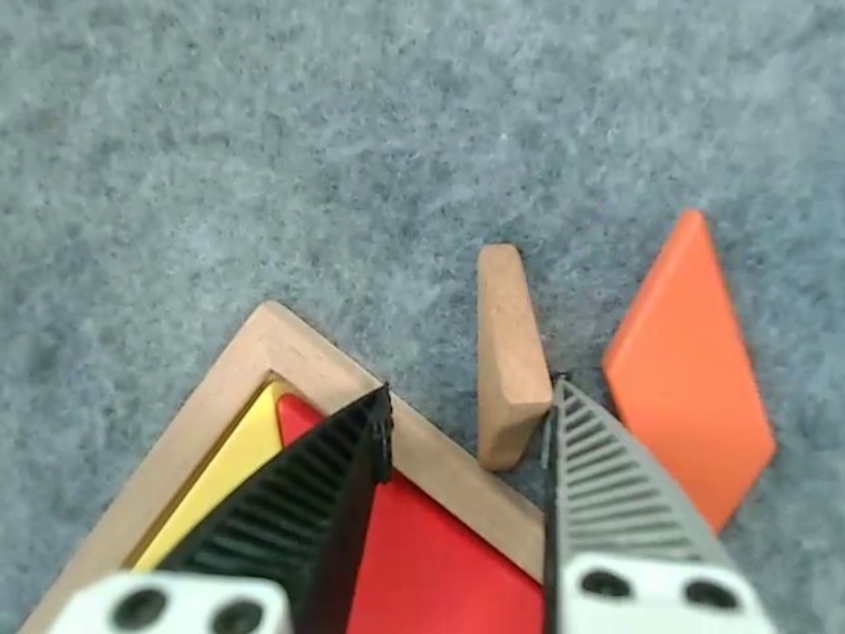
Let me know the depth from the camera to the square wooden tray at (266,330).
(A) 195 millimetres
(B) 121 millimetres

B

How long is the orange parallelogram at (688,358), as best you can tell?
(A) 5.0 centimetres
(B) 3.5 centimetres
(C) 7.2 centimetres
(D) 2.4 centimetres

A

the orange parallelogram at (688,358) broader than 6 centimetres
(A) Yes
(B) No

B

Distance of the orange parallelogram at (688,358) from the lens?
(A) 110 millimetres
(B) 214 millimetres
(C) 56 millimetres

A

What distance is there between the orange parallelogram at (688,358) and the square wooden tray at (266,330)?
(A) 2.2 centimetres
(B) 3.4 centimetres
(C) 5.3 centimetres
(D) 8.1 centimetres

D

